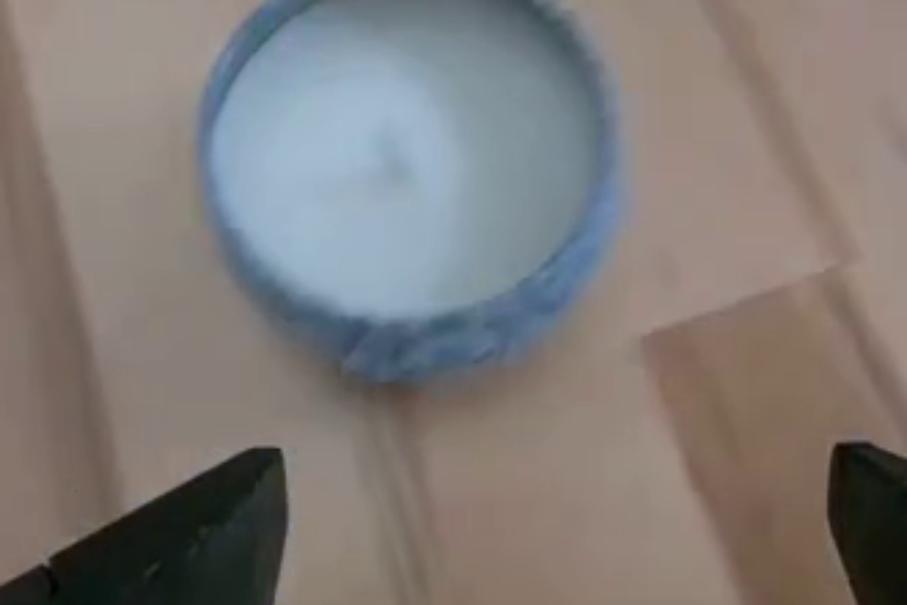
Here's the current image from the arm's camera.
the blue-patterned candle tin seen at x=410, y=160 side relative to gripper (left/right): Left
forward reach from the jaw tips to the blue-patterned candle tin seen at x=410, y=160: 4 centimetres
